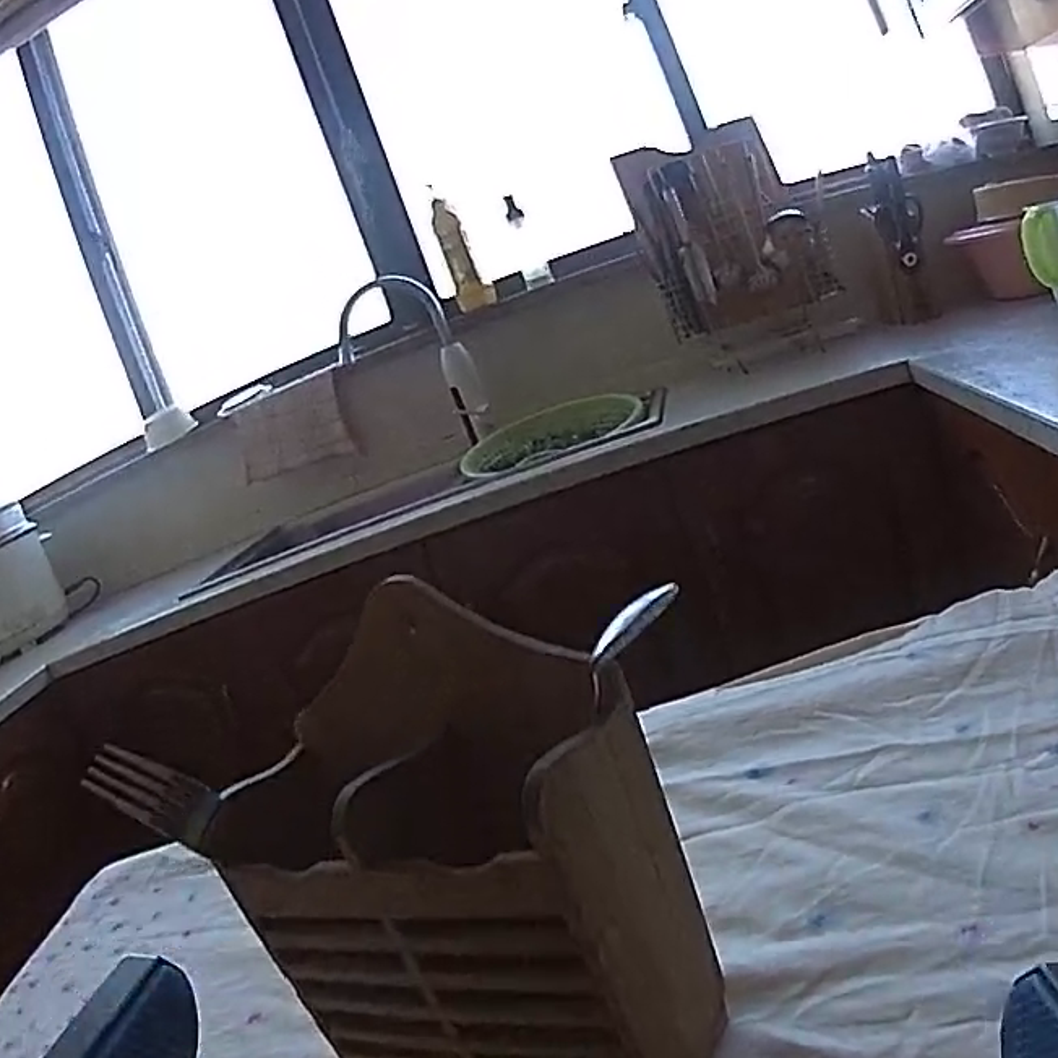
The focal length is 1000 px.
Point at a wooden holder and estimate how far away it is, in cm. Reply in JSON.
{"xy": [412, 894], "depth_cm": 29.7}
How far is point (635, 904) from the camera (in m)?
0.300
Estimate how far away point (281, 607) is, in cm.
142.9
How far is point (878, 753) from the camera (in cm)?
47.7
